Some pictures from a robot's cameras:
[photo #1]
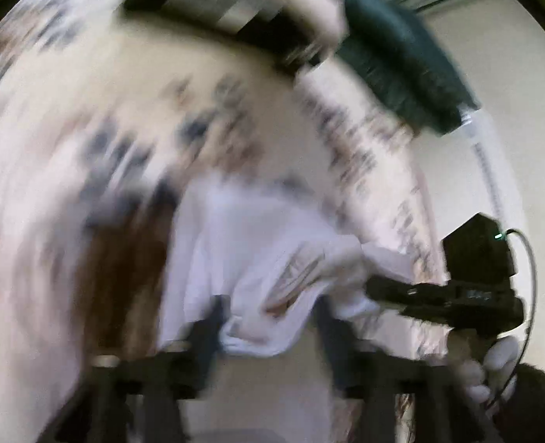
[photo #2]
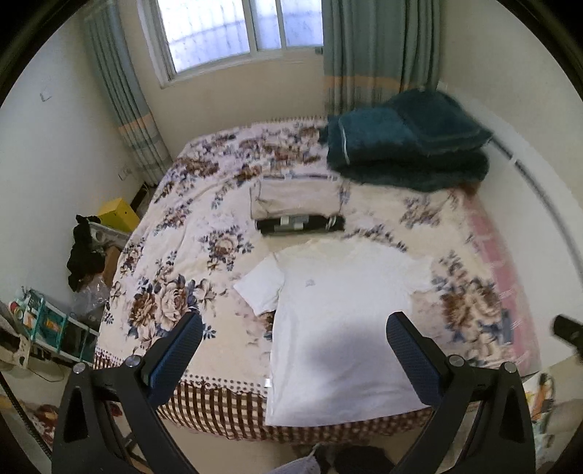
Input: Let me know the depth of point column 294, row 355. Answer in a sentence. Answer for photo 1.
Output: Its depth is about 22.9 cm.
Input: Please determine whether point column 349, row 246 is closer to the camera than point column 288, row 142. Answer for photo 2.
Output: Yes.
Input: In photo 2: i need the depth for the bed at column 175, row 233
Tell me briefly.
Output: Around 111.0 cm.
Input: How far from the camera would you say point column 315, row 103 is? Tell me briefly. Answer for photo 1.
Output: 36.8 cm from the camera.
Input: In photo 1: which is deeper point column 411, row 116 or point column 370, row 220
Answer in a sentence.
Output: My answer is point column 411, row 116.
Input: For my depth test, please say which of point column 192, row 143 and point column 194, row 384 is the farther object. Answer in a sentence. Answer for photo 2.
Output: My answer is point column 192, row 143.
